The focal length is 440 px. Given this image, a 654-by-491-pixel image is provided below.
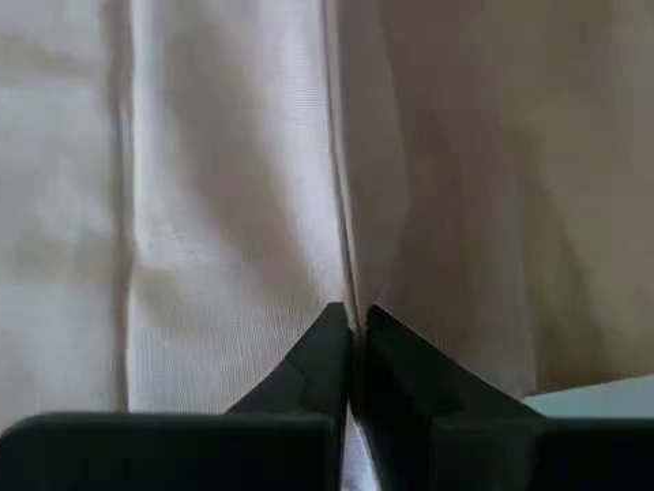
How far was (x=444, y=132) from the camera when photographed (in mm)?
128

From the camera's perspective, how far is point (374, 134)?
12.8 centimetres

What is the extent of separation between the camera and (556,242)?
12.2 cm

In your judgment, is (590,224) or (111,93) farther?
(111,93)

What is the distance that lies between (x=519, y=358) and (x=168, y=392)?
0.316 ft

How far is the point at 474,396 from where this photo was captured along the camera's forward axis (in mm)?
64

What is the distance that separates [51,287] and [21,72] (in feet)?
0.255

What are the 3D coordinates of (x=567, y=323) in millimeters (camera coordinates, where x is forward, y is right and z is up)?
(118, 63, -21)

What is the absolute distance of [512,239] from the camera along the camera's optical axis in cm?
12.3

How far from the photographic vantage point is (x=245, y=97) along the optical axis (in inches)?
5.37

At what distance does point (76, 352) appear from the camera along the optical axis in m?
0.126

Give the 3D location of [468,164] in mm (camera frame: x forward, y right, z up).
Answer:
(126, 40, 23)

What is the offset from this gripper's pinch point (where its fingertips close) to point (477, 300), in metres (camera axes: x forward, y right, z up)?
(0.009, 0.034, 0.005)

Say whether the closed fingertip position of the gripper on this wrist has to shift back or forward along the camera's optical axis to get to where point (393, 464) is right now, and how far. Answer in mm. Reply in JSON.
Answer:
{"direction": "back", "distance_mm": 35}

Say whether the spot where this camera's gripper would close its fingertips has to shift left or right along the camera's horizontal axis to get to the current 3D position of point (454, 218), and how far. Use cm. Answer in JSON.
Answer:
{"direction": "right", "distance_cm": 2.9}

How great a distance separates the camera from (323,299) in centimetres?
12.1

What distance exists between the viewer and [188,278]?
0.419 feet

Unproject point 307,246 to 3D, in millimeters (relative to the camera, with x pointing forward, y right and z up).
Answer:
(124, -6, 0)

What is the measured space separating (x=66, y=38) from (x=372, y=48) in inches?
4.19

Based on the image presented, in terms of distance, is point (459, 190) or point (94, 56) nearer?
point (459, 190)

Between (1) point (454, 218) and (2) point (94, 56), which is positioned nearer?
(1) point (454, 218)

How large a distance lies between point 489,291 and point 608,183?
1.79 inches

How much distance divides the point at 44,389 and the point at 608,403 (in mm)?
155

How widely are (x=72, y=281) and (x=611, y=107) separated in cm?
16.7

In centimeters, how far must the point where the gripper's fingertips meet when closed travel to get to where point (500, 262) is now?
4.6
